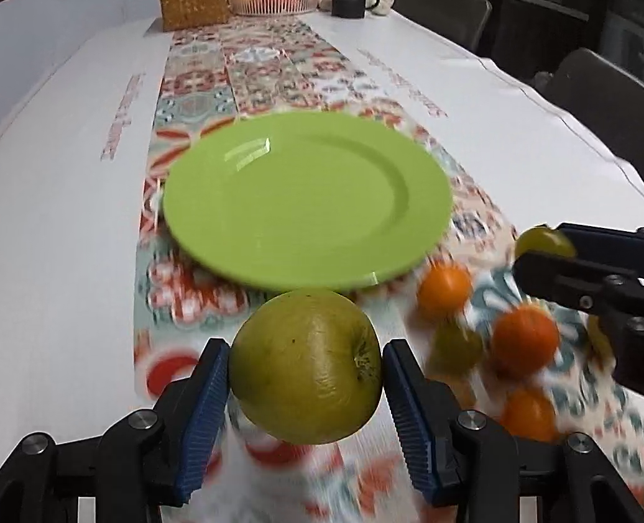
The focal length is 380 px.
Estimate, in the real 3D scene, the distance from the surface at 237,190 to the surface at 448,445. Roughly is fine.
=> 259 millimetres
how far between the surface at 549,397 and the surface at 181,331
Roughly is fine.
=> 225 millimetres
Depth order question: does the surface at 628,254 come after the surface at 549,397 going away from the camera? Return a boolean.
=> false
